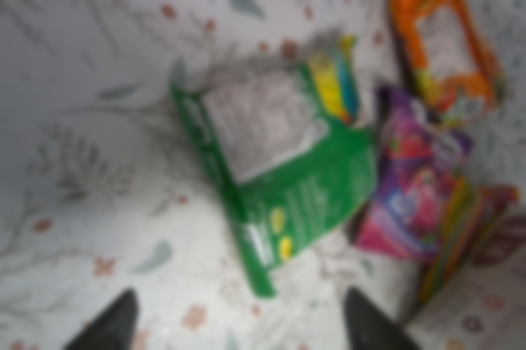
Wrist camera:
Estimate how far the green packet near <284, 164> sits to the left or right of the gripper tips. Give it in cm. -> right 3.0
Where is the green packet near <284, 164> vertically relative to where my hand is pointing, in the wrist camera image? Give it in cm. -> up 2.5
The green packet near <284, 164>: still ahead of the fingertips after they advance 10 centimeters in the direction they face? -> No.
